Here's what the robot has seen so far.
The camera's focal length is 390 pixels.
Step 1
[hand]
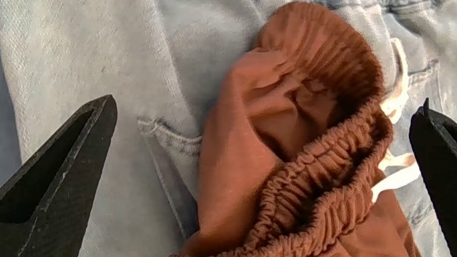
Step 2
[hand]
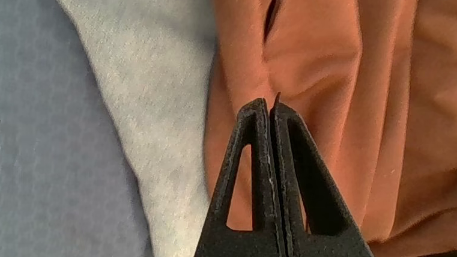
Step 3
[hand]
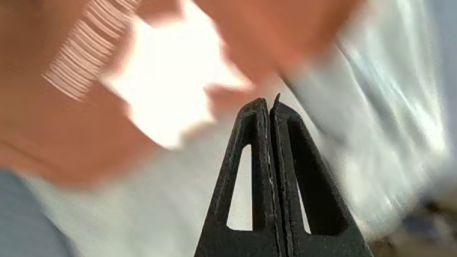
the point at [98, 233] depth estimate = 26 cm
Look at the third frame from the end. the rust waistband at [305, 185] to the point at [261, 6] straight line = 10 cm
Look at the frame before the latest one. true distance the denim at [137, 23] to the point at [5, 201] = 10 cm
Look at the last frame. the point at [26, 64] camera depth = 21 cm
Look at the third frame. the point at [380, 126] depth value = 41 cm
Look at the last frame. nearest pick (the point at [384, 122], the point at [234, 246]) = the point at [234, 246]
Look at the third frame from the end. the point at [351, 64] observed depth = 20 cm
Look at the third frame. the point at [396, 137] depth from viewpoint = 44 cm
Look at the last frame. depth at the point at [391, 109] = 41 cm
